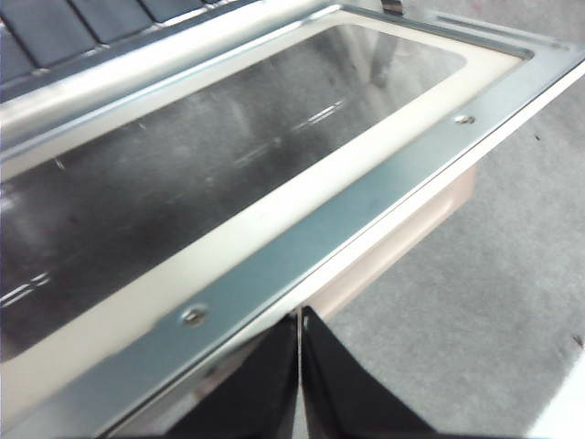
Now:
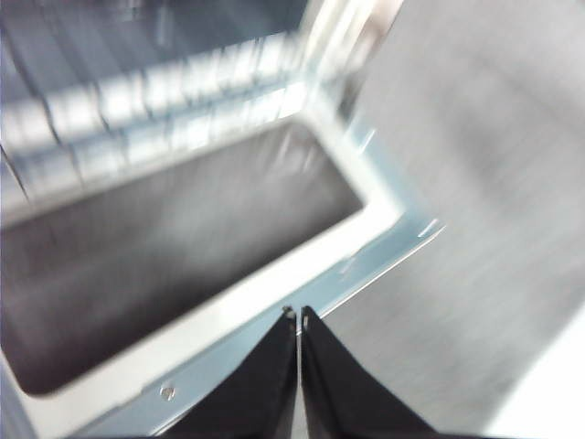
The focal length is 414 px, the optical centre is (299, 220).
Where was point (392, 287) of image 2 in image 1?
[454, 245]
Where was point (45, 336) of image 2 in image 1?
hidden
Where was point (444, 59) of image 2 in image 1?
out of view
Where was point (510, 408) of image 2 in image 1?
out of view
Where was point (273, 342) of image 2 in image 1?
on the gripper
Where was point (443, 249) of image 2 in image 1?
[508, 196]
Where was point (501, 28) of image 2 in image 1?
out of view
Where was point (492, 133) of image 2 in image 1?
hidden
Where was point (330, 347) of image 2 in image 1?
on the gripper
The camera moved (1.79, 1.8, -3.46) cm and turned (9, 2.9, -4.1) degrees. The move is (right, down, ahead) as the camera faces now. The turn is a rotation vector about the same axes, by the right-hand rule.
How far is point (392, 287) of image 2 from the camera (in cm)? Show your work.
Same point in image 1: (454, 245)
Lens distortion: small
With the camera's turn undone = (454, 245) rotated by (-9, -2.9, 4.1) degrees = (429, 321)
Shift in x = 429 - 392 = 37 px
Pixels from centre = 429 - 299 = 130 px
Depth = (focal length * move right - pixels from centre * move ahead) / shift = (414 * 1.79 - 130 * (-3.46)) / 37 = (741.06 - (-449.8)) / 37 = 1190.86 / 37 = 32.2 cm
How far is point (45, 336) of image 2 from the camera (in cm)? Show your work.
Same point in image 1: hidden, so can't triangulate
Depth: about 23.2 cm
